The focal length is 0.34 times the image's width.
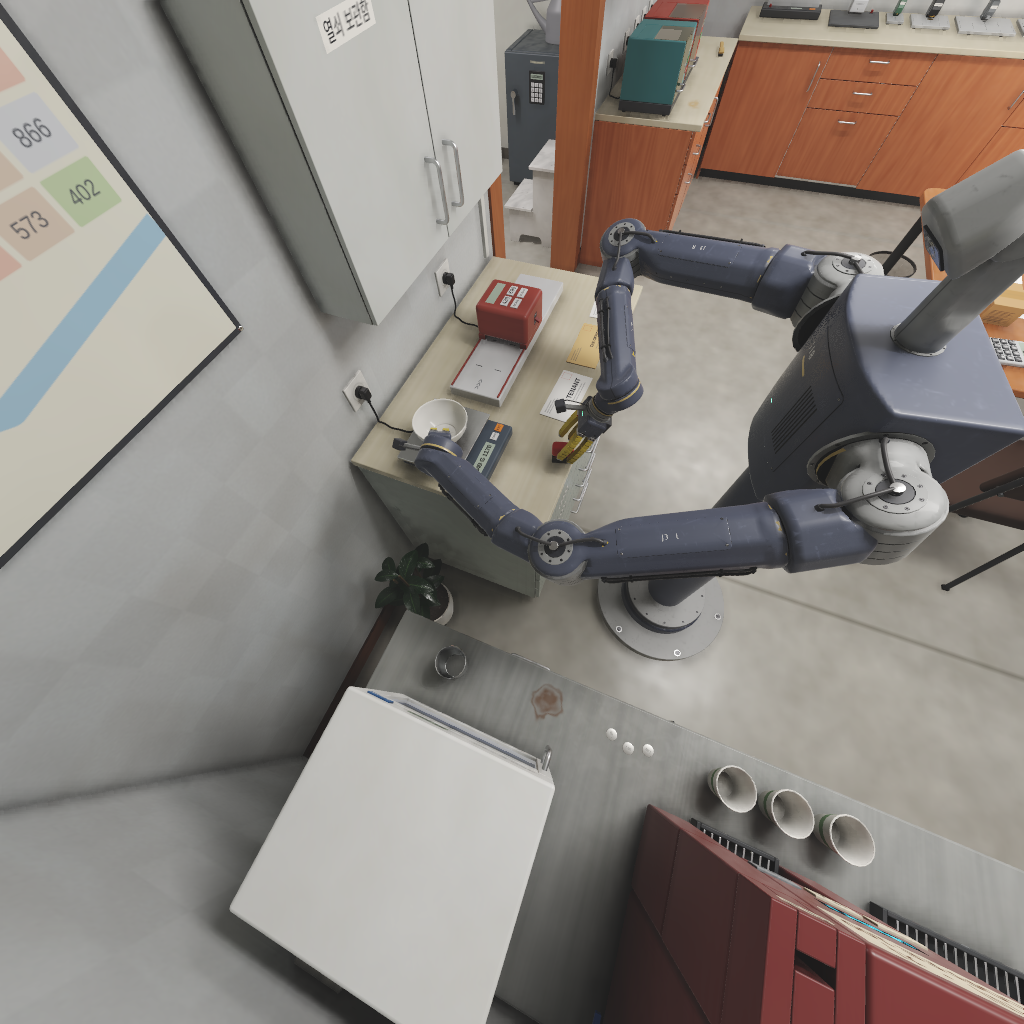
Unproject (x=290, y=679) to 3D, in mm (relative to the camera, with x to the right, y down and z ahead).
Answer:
(-704, 532, 1254)

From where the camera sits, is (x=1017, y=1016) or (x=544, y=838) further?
(x=544, y=838)

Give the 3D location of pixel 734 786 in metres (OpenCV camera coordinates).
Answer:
(0.454, 0.561, 0.806)

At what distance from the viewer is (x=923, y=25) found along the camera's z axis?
252.4 centimetres

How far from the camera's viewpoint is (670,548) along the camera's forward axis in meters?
0.582

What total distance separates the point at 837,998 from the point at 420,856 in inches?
18.11

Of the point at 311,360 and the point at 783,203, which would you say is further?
the point at 783,203

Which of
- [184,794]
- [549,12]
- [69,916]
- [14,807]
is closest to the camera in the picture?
[69,916]

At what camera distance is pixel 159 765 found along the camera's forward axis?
89.5cm

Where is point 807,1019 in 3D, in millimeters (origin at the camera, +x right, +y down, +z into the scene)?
(264, 453, 353)

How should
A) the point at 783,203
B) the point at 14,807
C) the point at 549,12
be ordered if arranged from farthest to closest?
1. the point at 783,203
2. the point at 549,12
3. the point at 14,807

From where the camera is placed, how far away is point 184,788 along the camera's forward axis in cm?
92.5

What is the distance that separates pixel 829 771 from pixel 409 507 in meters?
1.808

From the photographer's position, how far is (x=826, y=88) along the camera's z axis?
2.712m

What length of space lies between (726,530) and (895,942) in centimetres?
50.2

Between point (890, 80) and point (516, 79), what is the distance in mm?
2479

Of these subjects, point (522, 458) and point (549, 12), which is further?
point (549, 12)

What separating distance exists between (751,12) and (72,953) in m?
5.245

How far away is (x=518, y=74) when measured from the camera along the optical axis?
282.4 centimetres

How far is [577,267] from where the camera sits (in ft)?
9.509

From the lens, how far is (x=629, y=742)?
857 mm

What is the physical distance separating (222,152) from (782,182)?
4306 millimetres

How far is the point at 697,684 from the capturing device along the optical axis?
1607 millimetres
